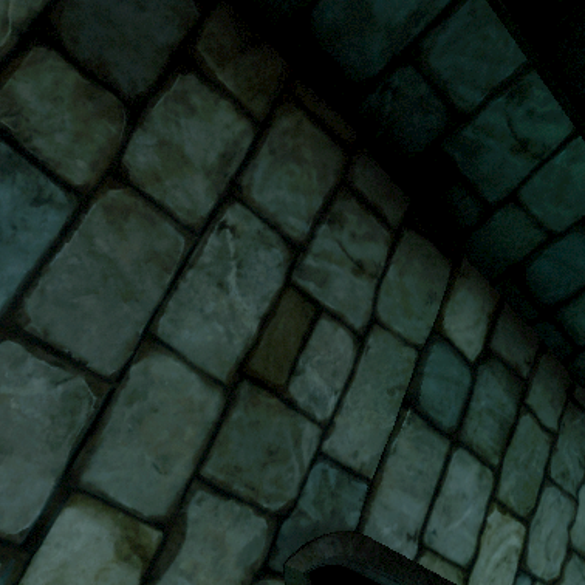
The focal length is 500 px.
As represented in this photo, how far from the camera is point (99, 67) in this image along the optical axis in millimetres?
1284

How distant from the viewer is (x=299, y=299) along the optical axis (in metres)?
1.65

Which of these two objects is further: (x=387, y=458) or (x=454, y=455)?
(x=454, y=455)

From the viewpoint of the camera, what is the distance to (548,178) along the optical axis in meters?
2.04

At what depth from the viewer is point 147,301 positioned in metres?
1.33

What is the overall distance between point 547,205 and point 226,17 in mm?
1390

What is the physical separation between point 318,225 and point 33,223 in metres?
0.92

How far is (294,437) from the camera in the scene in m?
1.60

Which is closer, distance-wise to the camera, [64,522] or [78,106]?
[64,522]

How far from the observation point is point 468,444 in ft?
6.98

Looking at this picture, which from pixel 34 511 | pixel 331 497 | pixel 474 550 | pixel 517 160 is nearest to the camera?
pixel 34 511

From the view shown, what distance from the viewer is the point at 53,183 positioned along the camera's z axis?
1.18 m

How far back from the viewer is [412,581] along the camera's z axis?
1.87 m

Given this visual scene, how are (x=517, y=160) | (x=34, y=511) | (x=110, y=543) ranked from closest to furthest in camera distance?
1. (x=34, y=511)
2. (x=110, y=543)
3. (x=517, y=160)

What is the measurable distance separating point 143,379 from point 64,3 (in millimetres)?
1000

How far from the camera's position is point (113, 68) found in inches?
51.2

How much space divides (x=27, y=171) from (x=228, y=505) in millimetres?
1079

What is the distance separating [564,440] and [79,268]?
7.88ft

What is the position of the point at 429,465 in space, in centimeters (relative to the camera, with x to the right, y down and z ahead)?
(51, 67, 198)

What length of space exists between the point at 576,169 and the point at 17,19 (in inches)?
76.0

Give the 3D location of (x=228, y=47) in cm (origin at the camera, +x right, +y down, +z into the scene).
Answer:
(-20, -75, 153)

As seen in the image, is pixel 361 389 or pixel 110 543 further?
pixel 361 389

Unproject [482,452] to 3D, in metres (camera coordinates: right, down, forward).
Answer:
(0.77, 0.67, 2.19)
